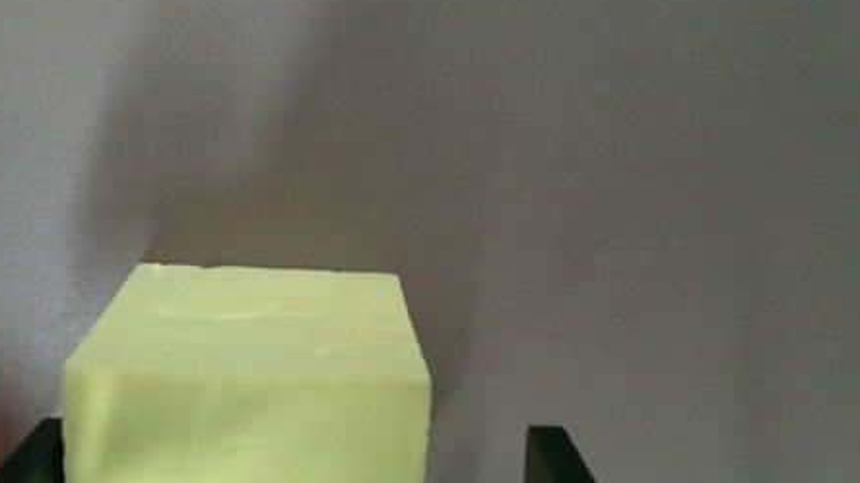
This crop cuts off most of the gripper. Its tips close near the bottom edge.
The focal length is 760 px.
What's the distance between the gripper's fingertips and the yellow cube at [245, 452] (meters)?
0.037 m

